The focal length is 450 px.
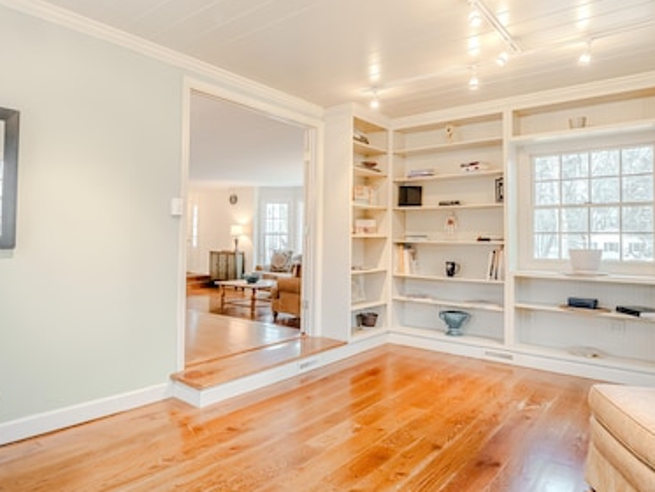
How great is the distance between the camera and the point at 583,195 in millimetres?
4149

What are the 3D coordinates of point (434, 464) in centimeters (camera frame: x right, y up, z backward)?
(52, -109, -237)

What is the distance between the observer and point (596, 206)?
408cm

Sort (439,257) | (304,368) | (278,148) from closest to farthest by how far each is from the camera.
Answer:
(304,368) → (439,257) → (278,148)

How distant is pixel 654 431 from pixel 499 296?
9.65 feet

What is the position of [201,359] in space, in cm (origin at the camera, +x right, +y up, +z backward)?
(-103, -90, -362)

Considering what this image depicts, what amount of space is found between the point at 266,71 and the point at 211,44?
0.59 meters

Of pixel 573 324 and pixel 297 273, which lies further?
pixel 297 273

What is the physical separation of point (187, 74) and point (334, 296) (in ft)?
7.96

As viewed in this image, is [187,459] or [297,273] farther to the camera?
[297,273]

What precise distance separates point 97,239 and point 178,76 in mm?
1285

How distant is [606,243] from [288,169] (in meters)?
5.45

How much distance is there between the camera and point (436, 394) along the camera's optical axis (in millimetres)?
3400

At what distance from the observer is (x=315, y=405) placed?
3113mm

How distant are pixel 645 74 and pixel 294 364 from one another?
11.7ft

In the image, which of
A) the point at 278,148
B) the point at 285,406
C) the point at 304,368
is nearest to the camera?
the point at 285,406

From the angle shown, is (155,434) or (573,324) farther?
(573,324)

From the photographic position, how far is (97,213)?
2684 millimetres

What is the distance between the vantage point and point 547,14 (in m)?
2.63

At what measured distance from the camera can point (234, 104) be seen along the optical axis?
3606mm

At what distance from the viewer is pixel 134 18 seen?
8.35 feet

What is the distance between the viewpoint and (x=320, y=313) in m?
4.54

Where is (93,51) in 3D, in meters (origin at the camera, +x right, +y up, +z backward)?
(-1.44, 1.19, -2.63)
